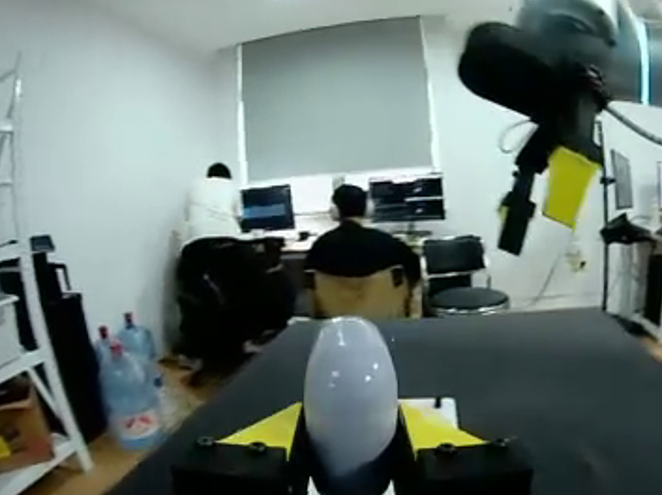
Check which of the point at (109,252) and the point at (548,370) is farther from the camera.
The point at (109,252)

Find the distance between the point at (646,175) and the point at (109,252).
12.7 feet

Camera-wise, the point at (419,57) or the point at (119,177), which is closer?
The point at (119,177)

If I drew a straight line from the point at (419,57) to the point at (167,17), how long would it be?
6.4 feet

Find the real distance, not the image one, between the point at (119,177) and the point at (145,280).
2.3 feet

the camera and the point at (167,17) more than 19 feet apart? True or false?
False

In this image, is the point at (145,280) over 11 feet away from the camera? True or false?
False

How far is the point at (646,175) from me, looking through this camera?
7.6 feet

